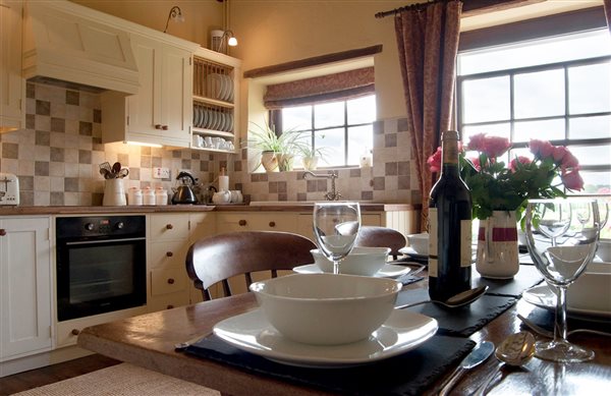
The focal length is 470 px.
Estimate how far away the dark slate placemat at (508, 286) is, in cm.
108.8
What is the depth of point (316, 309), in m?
0.502
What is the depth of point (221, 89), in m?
4.488
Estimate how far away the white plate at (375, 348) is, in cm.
52.9
